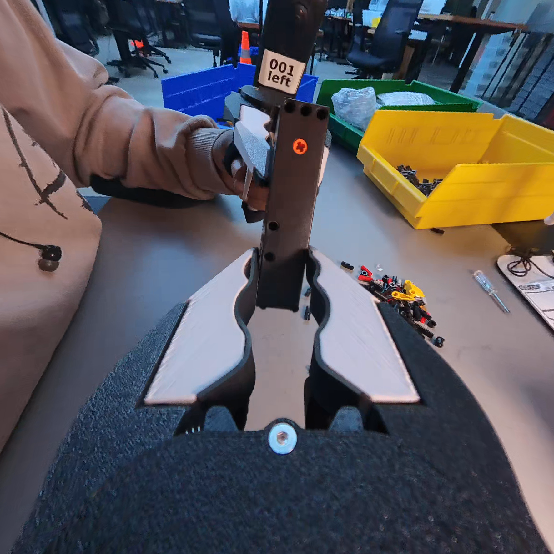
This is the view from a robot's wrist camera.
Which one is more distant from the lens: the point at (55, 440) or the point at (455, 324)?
The point at (455, 324).
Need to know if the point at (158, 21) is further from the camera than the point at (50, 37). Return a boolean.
True
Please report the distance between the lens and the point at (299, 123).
119 mm.
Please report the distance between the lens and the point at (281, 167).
124 mm.
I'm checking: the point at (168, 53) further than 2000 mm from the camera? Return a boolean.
True
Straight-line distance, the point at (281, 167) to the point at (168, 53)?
6224 mm.
